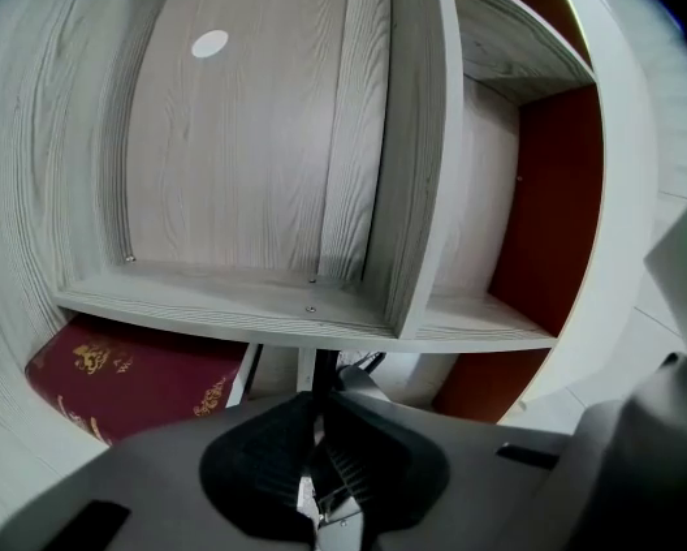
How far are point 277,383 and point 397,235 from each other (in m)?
0.300

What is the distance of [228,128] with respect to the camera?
165mm

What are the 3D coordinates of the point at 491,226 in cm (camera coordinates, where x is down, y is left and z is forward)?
(-7.7, -22.1, 26.1)

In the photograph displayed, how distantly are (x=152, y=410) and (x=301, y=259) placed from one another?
0.197 meters

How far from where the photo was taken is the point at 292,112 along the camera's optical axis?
17.3 cm

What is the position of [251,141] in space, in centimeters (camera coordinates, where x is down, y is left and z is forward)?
(-14.6, 9.3, 17.5)

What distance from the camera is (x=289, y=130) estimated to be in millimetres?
179

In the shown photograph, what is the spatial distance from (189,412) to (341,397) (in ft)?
0.301

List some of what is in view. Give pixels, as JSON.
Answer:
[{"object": "dark red book", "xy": [138, 381]}]

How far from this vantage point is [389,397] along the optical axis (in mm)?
346

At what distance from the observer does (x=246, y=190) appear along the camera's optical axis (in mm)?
192

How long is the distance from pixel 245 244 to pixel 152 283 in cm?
10.8

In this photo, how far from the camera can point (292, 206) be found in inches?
8.13

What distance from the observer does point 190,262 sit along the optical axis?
0.667 feet

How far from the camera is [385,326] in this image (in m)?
0.140

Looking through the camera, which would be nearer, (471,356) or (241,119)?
(241,119)

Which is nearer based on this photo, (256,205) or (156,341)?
(156,341)

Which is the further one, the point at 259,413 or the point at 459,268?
the point at 459,268
